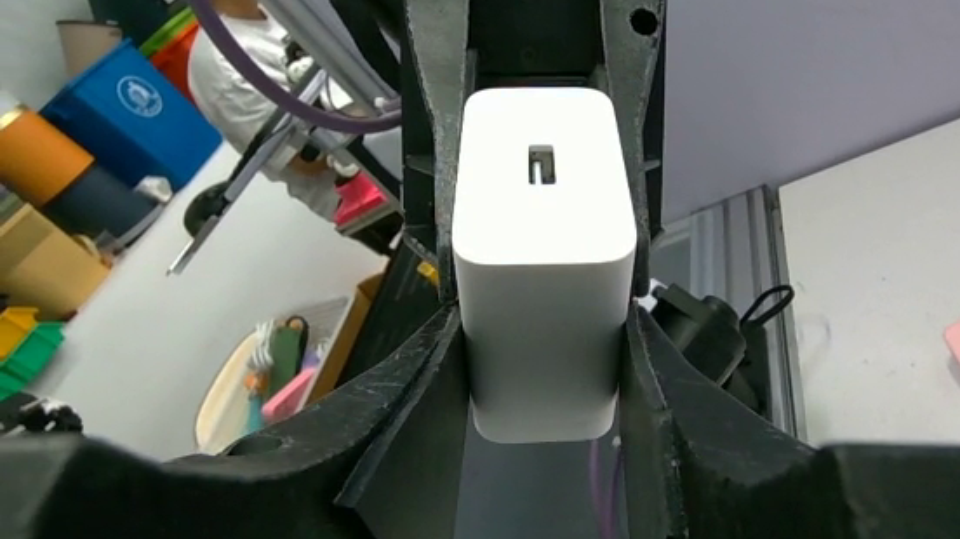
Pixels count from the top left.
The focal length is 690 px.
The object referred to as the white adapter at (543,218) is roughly 74 mm long.
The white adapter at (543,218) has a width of 29 mm.
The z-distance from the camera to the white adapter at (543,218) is 116 mm.
